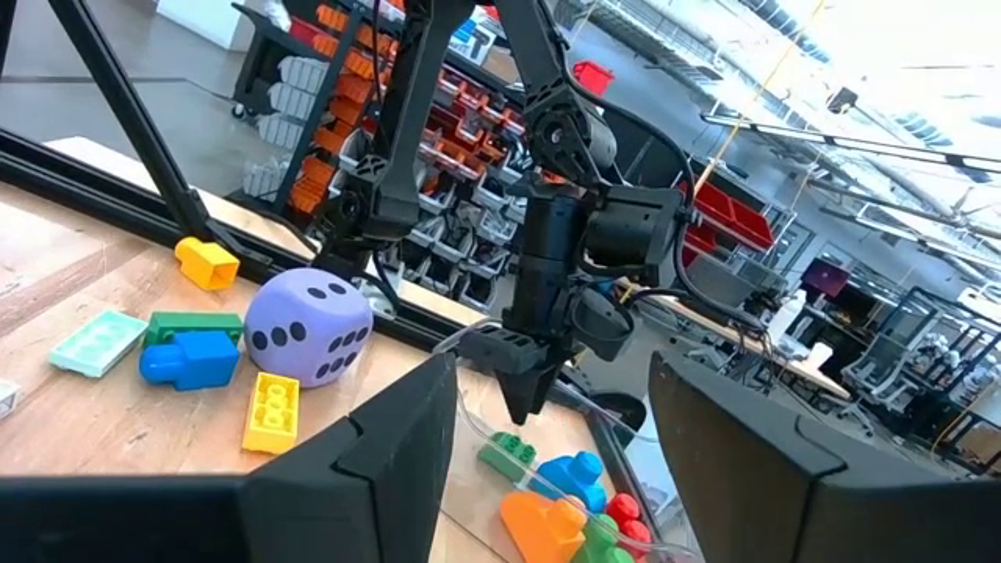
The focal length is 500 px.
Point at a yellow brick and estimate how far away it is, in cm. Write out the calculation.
Pixel: (269, 432)
Endpoints: (249, 410), (297, 418)
Span in pixels = √((297 − 249)² + (418 − 410)²) = 49 px
True span ≈ 3.4 cm
Distance from the camera = focal length × true span ÷ span in pixels = 500 × 3.4 ÷ 49 = 34.7 cm
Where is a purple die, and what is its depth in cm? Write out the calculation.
Pixel: (307, 326)
Endpoints: (254, 300), (359, 352)
Span in pixels = √((359 − 254)² + (352 − 300)²) = 117 px
True span ≈ 10.1 cm
Distance from the camera = focal length × true span ÷ span in pixels = 500 × 10.1 ÷ 117 = 43.2 cm
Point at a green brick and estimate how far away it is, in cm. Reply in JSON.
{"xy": [168, 322], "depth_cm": 37.8}
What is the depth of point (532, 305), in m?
0.42
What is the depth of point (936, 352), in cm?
494.9
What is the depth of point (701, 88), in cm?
491.2
